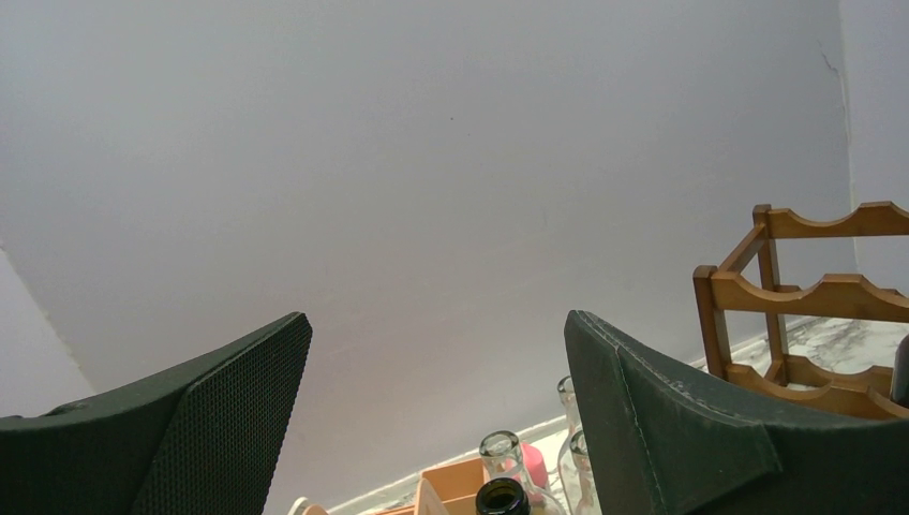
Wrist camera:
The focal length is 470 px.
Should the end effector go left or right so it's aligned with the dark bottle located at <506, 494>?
The lateral correction needed for the dark bottle located at <506, 494> is to the right.

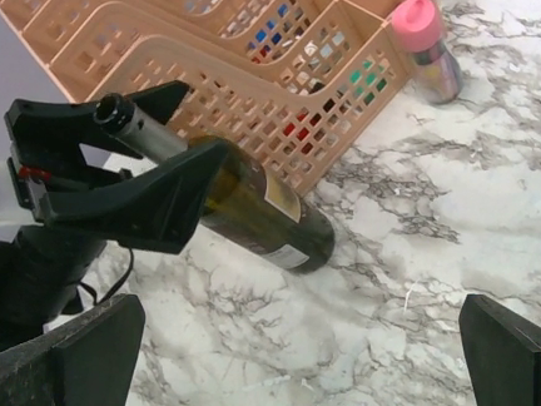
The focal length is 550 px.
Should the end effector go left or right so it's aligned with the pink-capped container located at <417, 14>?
The lateral correction needed for the pink-capped container located at <417, 14> is to the right.

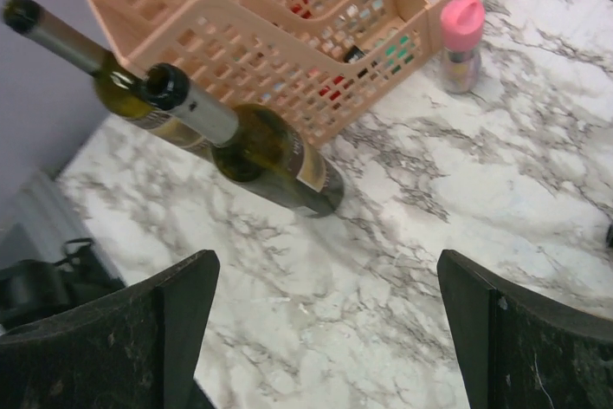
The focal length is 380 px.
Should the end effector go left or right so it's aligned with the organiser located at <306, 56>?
The lateral correction needed for the organiser located at <306, 56> is to the left.

